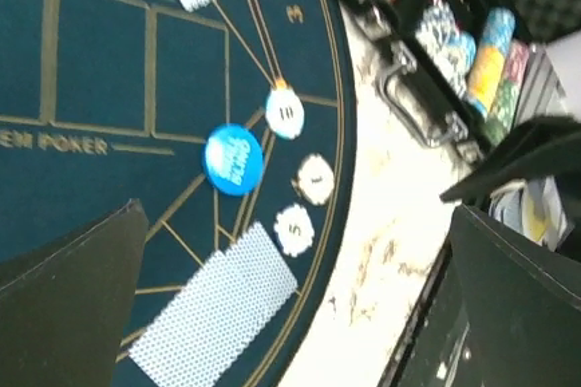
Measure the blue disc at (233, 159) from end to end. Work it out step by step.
Real size ≈ 5.0 cm
Opposite edges: (233, 125), (233, 194)
Apparent size = 194 - 125 = 69 px
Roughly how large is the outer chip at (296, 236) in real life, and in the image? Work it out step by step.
Real size ≈ 3.9 cm
Opposite edges: (285, 207), (303, 252)
Apparent size = √((303 - 285)² + (252 - 207)²) = 48 px
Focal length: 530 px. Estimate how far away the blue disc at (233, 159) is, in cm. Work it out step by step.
Depth = focal length · real size / apparent size = 530 · 5.0 / 69 = 38.4 cm
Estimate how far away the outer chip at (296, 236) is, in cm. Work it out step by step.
Depth = focal length · real size / apparent size = 530 · 3.9 / 48 = 43.1 cm
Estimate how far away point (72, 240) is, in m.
0.11
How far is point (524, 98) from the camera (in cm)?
75.3
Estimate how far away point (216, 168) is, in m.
0.37
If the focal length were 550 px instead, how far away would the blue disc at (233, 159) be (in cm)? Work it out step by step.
Depth = focal length · real size / apparent size = 550 · 5.0 / 69 = 39.9 cm
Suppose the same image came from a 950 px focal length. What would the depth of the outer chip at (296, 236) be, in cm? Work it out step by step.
Depth = focal length · real size / apparent size = 950 · 3.9 / 48 = 77.2 cm
